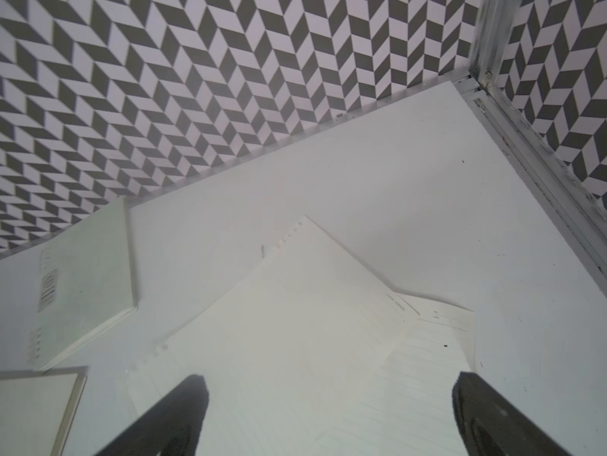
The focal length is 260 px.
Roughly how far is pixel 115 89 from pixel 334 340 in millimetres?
391

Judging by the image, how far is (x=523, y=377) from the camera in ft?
0.66

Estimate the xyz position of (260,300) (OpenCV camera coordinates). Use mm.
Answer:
(-48, 76, 285)

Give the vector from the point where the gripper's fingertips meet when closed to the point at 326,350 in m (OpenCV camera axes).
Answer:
(0.017, 0.059, 0.153)

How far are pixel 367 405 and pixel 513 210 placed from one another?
236 millimetres

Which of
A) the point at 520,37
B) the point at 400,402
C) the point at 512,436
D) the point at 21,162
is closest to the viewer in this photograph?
the point at 512,436

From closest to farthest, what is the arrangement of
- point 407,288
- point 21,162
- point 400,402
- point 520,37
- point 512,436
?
1. point 512,436
2. point 400,402
3. point 407,288
4. point 520,37
5. point 21,162

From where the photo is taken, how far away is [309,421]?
226 millimetres

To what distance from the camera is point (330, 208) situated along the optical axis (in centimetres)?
32.4

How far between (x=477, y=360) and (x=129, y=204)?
1.672ft

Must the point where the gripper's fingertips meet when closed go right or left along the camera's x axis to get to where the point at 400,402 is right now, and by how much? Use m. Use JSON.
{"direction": "right", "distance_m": 0.077}

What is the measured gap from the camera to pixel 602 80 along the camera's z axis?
254mm

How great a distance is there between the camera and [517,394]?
199mm

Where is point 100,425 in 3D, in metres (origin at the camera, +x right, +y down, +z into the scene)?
(-0.221, 0.200, 0.273)

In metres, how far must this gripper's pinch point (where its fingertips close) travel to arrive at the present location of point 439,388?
0.17

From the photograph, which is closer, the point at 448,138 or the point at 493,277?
the point at 493,277

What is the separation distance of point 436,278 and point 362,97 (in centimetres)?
28.1

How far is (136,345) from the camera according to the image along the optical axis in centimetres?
30.1

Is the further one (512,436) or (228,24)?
(228,24)

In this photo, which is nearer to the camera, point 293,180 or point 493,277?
point 493,277

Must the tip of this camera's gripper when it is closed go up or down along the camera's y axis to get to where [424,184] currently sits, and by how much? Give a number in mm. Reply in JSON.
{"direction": "up", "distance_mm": 101}

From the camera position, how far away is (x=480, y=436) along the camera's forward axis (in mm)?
76

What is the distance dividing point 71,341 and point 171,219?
0.19 metres

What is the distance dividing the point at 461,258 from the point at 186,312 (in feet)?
1.02

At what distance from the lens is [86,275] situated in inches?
14.45

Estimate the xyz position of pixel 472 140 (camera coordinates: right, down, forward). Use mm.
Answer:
(211, -102, 320)

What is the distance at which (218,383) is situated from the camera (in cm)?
26.0
